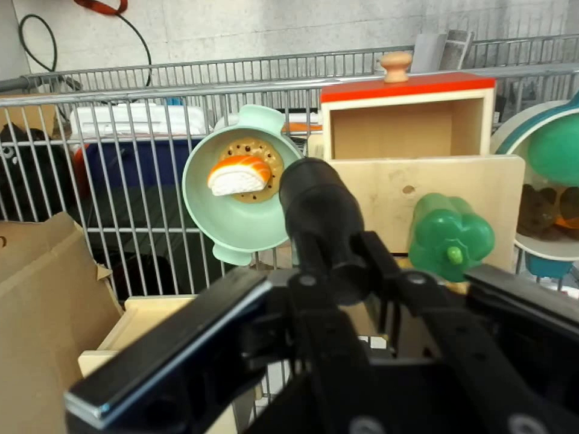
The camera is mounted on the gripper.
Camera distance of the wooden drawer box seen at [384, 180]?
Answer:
318 millimetres.
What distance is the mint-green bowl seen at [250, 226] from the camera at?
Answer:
437 millimetres.
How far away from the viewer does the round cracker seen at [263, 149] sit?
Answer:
417 millimetres.
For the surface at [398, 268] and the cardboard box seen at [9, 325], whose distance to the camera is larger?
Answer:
The cardboard box seen at [9, 325].
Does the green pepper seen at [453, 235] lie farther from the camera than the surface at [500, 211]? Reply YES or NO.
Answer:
NO.
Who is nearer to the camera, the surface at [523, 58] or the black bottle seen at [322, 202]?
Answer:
The black bottle seen at [322, 202].
